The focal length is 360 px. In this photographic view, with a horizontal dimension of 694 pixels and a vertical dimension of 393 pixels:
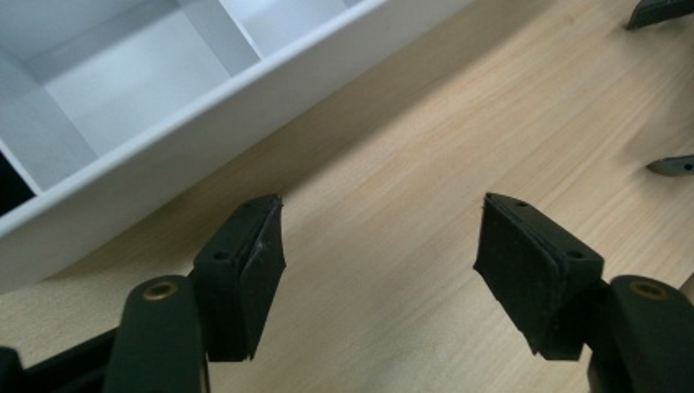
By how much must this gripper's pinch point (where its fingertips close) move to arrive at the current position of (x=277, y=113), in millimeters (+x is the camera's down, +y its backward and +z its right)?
(-35, -5, -33)

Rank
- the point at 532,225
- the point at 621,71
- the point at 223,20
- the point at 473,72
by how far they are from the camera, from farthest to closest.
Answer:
the point at 621,71 → the point at 473,72 → the point at 223,20 → the point at 532,225

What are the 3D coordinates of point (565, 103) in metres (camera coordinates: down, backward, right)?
(-0.049, -0.188, 0.116)

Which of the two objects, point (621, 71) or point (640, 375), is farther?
point (621, 71)

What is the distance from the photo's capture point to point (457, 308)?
164 mm

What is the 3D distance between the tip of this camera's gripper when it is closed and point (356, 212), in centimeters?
4.3

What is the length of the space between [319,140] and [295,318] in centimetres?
7.6

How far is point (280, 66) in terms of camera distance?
0.074 meters

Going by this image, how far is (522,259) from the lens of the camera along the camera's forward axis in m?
0.079

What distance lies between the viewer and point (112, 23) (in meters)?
0.137

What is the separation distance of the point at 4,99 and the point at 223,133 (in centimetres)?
6.1

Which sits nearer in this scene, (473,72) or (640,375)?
(640,375)

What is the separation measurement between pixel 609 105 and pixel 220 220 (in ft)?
0.694

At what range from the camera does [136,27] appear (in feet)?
0.456

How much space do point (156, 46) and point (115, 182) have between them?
92 mm

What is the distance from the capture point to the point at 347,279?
15.2 centimetres

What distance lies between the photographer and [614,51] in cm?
19.9

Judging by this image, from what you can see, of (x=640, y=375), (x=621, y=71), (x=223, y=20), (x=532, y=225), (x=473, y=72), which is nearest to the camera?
(x=640, y=375)

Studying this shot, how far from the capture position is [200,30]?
0.137m

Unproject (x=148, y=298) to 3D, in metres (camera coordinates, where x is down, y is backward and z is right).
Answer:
(0.018, -0.063, -0.035)

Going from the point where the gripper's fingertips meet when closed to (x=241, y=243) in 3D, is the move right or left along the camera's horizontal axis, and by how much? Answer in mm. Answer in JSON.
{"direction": "left", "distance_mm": 32}

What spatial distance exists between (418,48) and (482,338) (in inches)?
5.55

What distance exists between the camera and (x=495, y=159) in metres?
0.175

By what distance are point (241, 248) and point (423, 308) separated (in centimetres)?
11.0

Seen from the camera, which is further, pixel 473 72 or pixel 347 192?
pixel 473 72

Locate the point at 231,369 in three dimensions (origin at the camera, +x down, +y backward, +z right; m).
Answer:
(0.068, -0.139, -0.045)

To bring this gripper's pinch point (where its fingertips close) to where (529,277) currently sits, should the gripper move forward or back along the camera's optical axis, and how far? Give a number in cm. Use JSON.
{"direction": "back", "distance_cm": 3.7}
